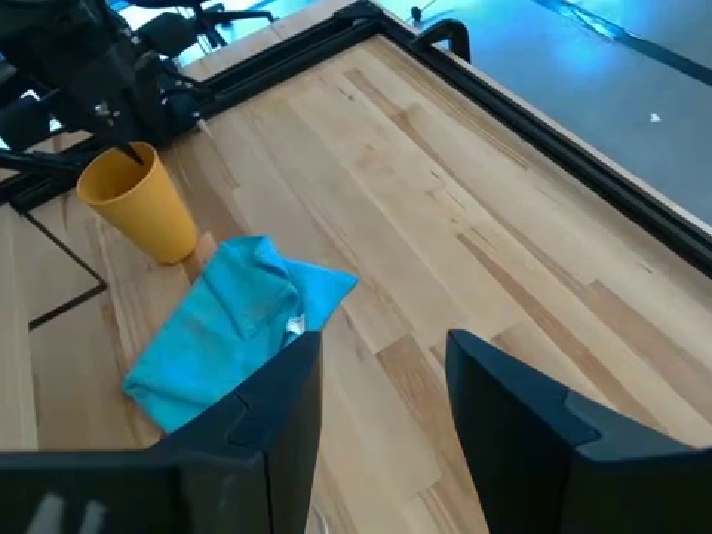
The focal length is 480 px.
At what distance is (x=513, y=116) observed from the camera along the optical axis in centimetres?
57.0

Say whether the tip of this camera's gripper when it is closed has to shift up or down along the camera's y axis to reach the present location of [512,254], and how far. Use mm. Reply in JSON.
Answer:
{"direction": "up", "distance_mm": 31}

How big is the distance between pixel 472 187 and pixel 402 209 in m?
0.080

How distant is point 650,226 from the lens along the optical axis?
0.460 metres

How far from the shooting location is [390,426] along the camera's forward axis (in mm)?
398

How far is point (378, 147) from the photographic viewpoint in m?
0.604

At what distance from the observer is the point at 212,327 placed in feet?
1.555

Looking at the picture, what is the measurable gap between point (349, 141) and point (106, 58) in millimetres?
297

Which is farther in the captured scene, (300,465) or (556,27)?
(556,27)

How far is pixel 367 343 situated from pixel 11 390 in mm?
275

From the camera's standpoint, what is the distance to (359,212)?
54.5 cm

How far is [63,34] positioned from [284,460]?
1.461 ft

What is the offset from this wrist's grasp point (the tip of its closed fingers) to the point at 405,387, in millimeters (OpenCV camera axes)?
(35, 84, 306)

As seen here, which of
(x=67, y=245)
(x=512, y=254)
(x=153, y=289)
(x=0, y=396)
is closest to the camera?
(x=0, y=396)

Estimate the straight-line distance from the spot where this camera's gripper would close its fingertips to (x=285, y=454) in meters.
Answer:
0.046

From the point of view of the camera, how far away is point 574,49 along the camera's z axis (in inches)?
81.52

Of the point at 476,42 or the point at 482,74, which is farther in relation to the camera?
the point at 476,42

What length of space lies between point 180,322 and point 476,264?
0.988 feet

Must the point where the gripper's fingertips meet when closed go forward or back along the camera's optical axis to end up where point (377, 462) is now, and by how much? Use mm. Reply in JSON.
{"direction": "forward", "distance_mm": 275}

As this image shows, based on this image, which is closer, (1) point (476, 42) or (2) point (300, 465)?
(2) point (300, 465)

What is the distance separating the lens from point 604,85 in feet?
6.245

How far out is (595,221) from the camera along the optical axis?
0.476 meters

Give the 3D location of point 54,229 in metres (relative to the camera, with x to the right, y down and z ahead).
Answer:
(-0.410, -0.051, 0.642)

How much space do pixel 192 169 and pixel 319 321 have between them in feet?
1.069

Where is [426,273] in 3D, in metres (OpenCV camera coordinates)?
(0.069, 0.007, 0.480)

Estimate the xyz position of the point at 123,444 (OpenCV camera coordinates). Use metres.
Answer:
(-0.213, 0.163, 0.434)

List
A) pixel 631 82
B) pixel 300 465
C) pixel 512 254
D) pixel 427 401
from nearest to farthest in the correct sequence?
pixel 300 465 < pixel 427 401 < pixel 512 254 < pixel 631 82
